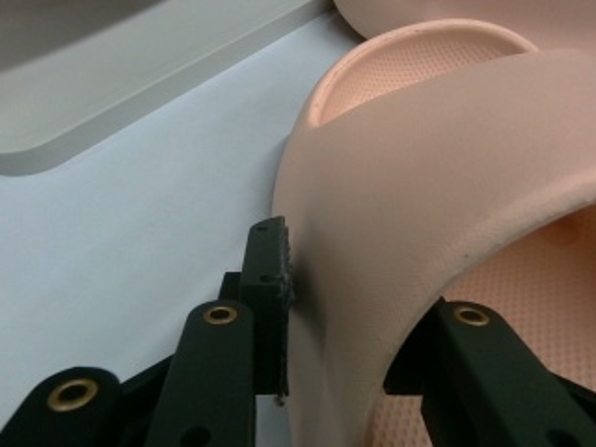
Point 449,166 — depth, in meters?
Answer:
0.068 m or so.
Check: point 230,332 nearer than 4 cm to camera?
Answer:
No.
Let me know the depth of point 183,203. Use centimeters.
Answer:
15.0 cm from the camera.
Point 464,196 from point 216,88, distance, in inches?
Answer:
My estimate is 6.1 in.
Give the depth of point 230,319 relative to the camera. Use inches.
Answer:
Maybe 2.7 in.
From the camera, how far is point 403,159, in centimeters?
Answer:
The depth is 7.6 cm.
